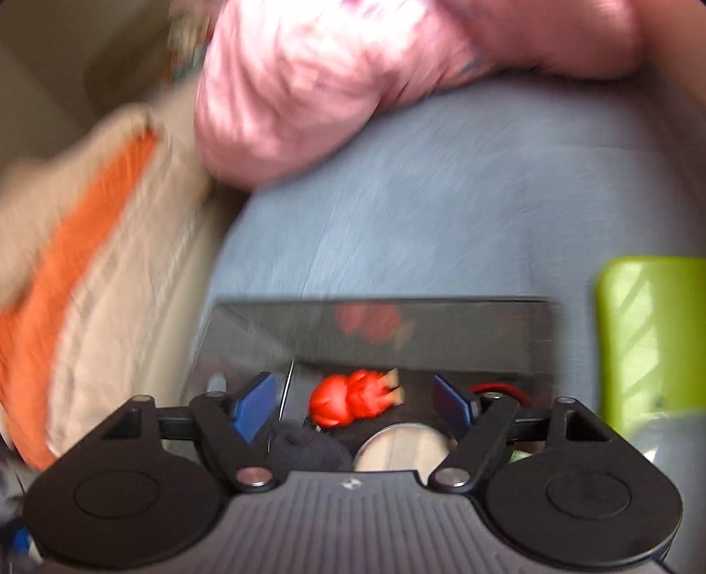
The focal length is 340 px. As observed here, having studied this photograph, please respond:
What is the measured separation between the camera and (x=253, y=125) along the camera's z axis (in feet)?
1.605

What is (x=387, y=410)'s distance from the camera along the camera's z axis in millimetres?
326

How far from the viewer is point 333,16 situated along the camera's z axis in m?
0.367

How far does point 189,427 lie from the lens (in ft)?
0.258

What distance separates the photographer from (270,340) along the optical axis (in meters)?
0.372

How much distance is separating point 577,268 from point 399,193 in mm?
261

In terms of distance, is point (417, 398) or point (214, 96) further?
point (214, 96)

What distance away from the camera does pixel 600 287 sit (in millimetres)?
261

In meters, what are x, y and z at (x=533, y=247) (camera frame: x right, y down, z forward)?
(0.200, -0.046, 0.340)

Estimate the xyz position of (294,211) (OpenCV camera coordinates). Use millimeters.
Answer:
(-95, -123, 537)

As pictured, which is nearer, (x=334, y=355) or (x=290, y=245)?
(x=334, y=355)

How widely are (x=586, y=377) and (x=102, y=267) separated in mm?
839

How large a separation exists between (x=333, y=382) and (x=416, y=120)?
0.456 metres

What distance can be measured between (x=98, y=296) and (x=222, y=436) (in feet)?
2.379

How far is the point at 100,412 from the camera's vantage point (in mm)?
545

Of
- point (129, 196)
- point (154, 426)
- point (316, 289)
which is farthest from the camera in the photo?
point (129, 196)

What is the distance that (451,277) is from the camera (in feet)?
1.213

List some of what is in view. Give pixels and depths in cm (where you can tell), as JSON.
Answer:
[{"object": "red toy", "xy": [352, 399], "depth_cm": 31.8}, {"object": "box wall", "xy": [397, 329]}]
